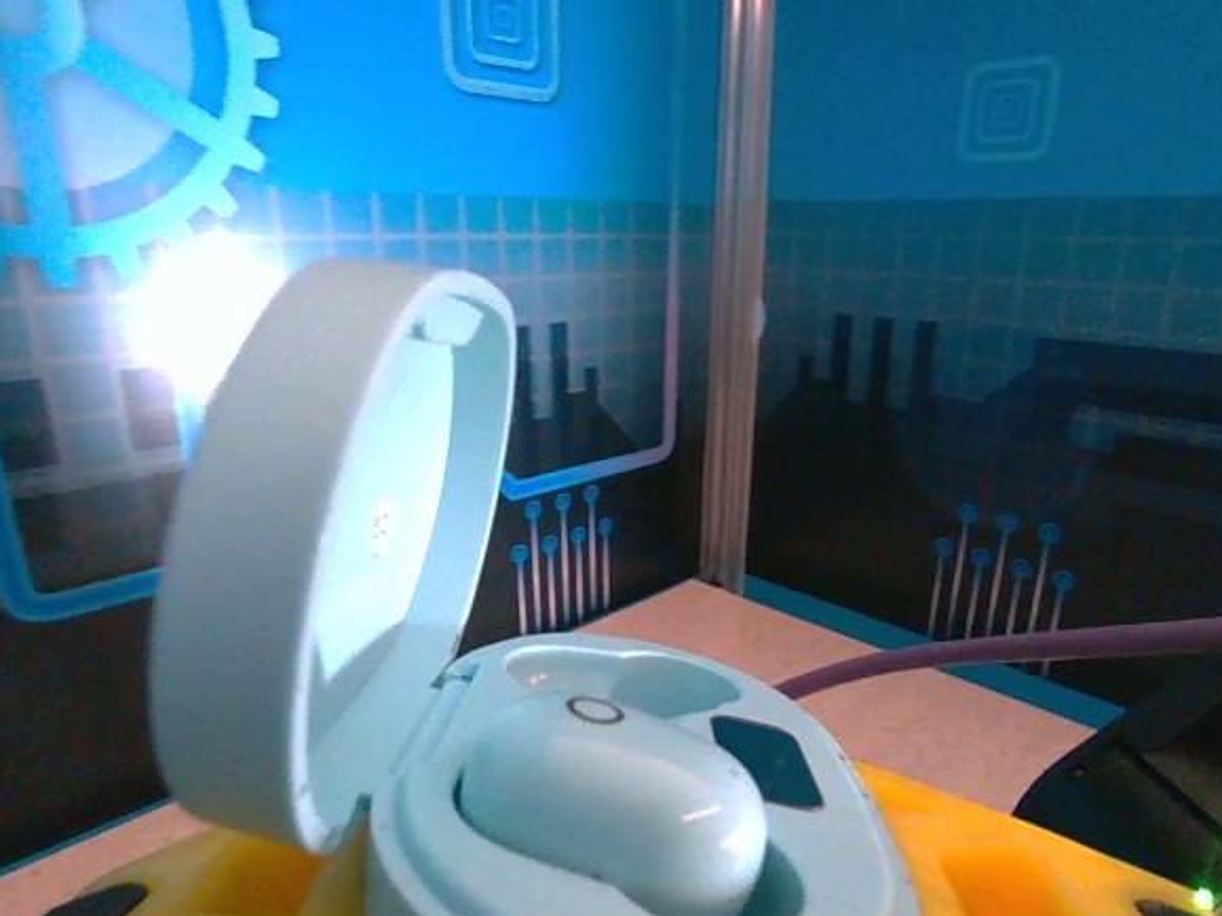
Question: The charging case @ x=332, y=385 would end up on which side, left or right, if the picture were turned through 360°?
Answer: left

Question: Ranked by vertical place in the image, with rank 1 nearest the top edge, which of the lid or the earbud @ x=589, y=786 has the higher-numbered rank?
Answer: the earbud

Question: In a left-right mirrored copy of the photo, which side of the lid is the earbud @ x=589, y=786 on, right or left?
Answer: left

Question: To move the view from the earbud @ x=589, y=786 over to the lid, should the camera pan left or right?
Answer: left

